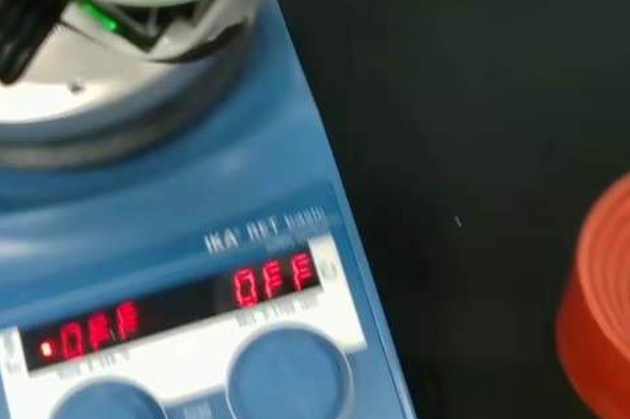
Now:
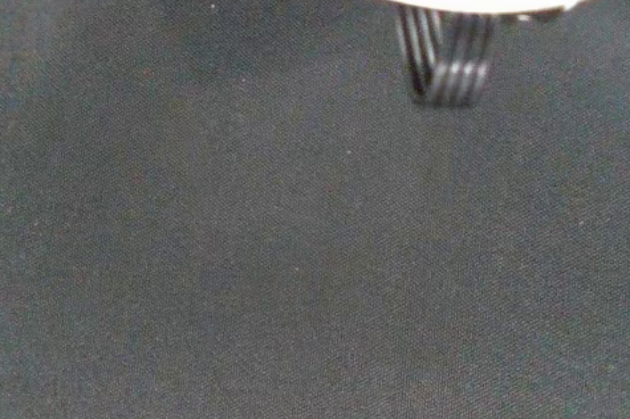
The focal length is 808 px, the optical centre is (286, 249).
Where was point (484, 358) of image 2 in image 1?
out of view
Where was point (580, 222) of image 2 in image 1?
out of view
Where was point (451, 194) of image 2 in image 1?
out of view
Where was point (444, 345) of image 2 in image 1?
out of view
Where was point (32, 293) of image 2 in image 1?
out of view
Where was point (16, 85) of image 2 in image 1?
out of view
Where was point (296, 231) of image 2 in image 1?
out of view
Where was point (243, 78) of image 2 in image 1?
out of view
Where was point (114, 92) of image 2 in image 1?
out of view
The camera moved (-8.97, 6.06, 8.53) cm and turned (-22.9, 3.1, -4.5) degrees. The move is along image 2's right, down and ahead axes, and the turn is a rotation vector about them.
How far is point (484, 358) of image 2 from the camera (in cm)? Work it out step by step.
In image 1: out of view, so can't triangulate
Depth ≈ 20.7 cm
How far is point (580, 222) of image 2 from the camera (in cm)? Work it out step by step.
In image 1: out of view, so can't triangulate
Depth ≈ 21.0 cm
